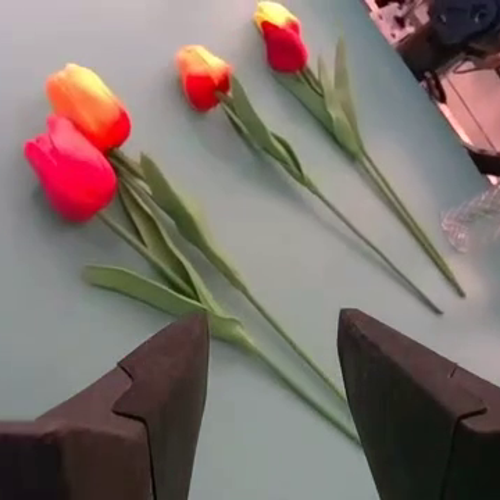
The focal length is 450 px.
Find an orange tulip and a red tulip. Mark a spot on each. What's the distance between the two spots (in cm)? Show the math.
Orange tulip: pixel (85, 102), depth ≈ 21.3 cm
Red tulip: pixel (72, 167), depth ≈ 19.9 cm
Gap in the image plane ≈ 3.4 cm
Depth gap = 21.3 − 19.9 = 1.4 cm
Total distance = √(gap in the image plane² + depth gap²) = √(3.4² + 1.4²) = 3.7 cm
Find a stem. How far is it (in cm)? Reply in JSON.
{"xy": [332, 207], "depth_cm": 36.7}
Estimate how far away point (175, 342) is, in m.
0.083
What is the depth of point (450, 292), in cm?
44.7
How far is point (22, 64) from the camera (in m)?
0.236
